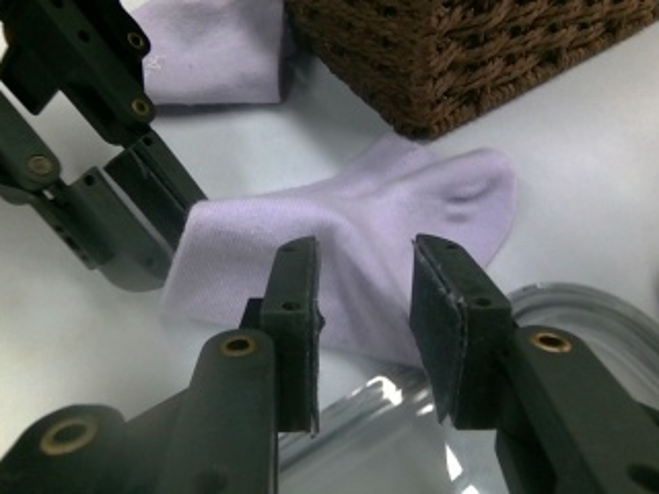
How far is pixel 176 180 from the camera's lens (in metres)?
0.137

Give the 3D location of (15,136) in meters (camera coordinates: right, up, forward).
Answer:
(-0.077, 0.027, 0.109)

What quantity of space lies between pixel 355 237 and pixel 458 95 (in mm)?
95

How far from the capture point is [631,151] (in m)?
0.169

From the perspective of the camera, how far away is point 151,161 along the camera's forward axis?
0.135 m

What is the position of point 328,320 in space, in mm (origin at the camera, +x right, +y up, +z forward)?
(0, -21, 127)

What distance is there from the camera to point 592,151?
170 mm

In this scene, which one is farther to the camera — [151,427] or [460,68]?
[460,68]

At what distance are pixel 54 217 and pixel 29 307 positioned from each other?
0.165 ft

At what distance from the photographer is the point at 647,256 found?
143 mm

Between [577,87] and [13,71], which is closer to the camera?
[13,71]

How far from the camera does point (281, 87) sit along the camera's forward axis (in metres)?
0.197

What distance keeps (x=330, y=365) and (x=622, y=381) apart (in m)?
0.080

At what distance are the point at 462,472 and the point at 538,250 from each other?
0.075 metres

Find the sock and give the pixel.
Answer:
[375, 225]

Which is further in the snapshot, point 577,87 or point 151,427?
point 577,87

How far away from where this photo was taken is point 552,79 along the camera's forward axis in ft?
0.640

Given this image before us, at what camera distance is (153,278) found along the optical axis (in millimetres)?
127
